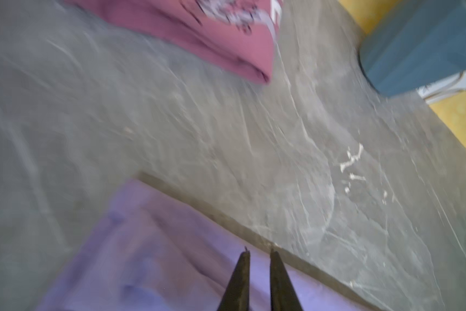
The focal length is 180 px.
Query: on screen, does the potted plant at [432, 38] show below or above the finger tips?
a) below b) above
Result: b) above
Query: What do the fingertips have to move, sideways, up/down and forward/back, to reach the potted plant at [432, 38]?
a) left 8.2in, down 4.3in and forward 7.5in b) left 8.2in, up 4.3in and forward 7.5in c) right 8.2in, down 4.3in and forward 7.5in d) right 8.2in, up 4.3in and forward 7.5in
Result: d) right 8.2in, up 4.3in and forward 7.5in
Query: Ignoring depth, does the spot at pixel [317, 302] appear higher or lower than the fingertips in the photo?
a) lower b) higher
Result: a) lower
